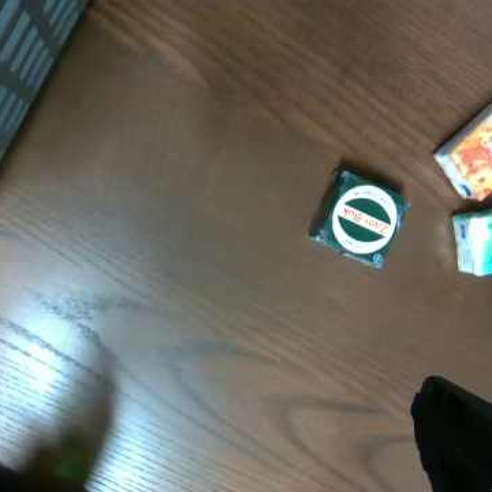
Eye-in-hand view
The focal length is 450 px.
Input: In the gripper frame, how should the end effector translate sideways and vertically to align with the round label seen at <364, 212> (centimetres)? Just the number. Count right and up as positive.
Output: (13.7, -6.2)
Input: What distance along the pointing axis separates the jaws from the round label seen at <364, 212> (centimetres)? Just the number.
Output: 26.7
